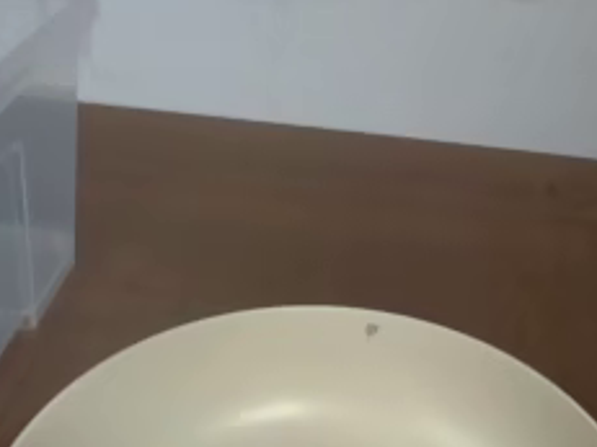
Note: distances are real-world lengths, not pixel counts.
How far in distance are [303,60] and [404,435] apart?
0.35 metres

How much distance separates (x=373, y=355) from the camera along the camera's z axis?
335 mm

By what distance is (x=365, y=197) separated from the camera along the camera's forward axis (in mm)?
532

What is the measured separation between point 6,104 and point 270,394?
14.7 cm

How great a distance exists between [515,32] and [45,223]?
0.35 m

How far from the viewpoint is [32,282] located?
392 mm

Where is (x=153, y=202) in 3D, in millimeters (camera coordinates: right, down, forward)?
(-84, -12, 514)

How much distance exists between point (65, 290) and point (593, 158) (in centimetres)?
38.7

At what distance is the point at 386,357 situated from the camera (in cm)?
33.4

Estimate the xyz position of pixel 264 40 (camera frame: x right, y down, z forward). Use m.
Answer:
(-0.022, -0.131, 0.608)

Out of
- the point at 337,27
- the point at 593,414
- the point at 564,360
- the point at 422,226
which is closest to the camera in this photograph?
the point at 593,414

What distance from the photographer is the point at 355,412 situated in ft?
1.10

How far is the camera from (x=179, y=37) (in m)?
0.62

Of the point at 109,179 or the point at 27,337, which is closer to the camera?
the point at 27,337

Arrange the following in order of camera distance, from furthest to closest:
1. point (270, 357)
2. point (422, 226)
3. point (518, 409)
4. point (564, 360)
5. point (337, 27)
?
1. point (337, 27)
2. point (422, 226)
3. point (564, 360)
4. point (270, 357)
5. point (518, 409)

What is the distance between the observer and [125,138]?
0.59 m

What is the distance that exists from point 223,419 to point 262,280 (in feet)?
0.41

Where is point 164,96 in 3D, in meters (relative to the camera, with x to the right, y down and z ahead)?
(-0.097, -0.094, 0.640)

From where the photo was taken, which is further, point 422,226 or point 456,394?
point 422,226

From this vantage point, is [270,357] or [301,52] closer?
[270,357]

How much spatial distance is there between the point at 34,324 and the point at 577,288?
0.916 feet

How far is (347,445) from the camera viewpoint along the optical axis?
0.33 m

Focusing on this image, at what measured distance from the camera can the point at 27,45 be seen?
1.071 feet
